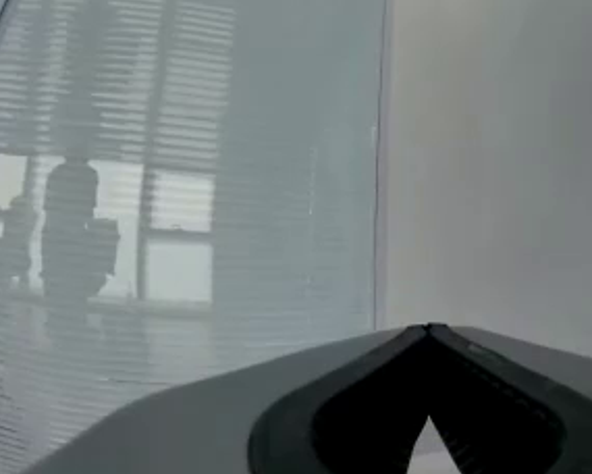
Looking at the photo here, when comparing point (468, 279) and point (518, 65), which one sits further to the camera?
point (468, 279)

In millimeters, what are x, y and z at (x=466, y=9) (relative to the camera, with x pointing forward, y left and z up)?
(746, -507, 751)

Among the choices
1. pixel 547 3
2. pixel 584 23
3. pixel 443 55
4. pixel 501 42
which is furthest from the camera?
pixel 443 55

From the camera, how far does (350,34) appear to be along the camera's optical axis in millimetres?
713

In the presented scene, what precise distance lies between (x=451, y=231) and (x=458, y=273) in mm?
116

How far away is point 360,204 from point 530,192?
40.7 cm

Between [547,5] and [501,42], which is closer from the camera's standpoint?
[547,5]

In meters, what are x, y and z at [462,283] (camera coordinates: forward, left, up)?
(0.763, -0.429, -0.141)

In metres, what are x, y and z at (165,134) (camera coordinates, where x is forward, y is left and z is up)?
(0.683, 0.292, 0.208)

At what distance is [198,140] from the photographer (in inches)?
27.19

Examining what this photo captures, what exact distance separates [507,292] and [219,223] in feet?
2.25

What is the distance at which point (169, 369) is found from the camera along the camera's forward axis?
70.3 cm

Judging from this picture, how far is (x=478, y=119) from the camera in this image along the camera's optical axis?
731 millimetres

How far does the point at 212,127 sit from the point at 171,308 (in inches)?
15.28

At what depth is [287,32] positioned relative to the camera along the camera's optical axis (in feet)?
2.29

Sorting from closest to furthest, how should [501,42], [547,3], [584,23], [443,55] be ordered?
1. [584,23]
2. [547,3]
3. [501,42]
4. [443,55]

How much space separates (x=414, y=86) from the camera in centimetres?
73.4

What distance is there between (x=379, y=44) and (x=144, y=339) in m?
0.90

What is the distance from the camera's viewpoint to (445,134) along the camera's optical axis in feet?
2.45

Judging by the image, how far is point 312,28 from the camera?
703 millimetres

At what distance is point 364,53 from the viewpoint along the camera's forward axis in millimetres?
719

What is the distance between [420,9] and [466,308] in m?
0.90

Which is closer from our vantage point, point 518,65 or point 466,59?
point 518,65
